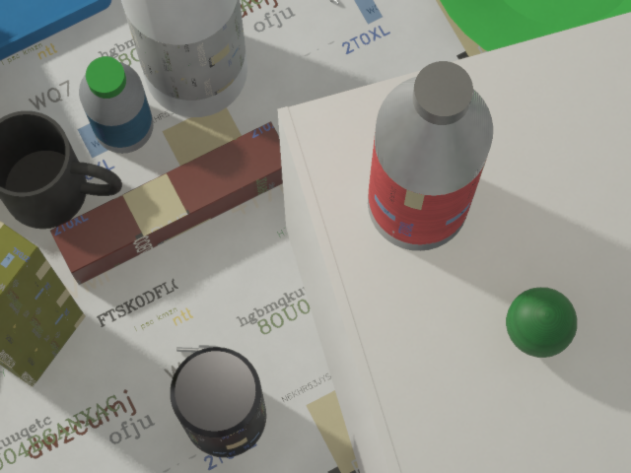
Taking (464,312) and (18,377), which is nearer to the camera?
(464,312)

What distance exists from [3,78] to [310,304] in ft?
1.080

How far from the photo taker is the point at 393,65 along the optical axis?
126.0 centimetres

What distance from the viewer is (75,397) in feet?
3.882

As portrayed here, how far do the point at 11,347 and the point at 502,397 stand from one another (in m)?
0.376

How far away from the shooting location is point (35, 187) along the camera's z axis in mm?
1227

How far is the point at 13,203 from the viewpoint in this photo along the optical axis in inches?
45.60

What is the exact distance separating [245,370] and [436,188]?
1.025 ft

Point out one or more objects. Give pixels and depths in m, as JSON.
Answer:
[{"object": "bottle", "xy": [428, 157], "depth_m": 0.781}, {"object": "box", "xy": [171, 204], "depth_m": 1.185}]

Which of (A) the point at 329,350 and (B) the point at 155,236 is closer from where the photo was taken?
(A) the point at 329,350

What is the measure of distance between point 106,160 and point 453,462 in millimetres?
475

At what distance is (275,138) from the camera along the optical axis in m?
1.200

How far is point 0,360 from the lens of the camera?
1102 millimetres

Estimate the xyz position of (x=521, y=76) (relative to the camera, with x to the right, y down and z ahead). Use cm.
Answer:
(13.3, -10.4, 95.9)

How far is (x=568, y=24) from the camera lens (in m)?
1.266

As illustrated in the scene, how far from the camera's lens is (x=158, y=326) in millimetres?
1199

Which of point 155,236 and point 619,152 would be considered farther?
point 155,236

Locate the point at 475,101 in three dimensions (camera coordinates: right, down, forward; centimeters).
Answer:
(8.5, -7.2, 78.7)
